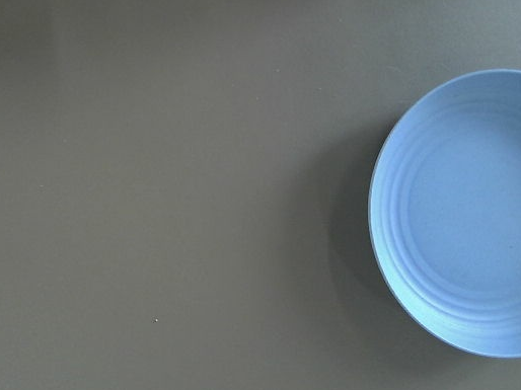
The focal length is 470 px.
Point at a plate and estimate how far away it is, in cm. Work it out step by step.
Position in the image: (446, 197)
Opposite edges: (446, 83), (446, 341)
Span in the image = 341 - 83 = 258 px
True span ≈ 19.9 cm
Depth = focal length · true span / span in the image = 470 · 19.9 / 258 = 36.3 cm
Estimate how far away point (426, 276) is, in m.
0.378
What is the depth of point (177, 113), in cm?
37.8
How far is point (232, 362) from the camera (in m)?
0.372
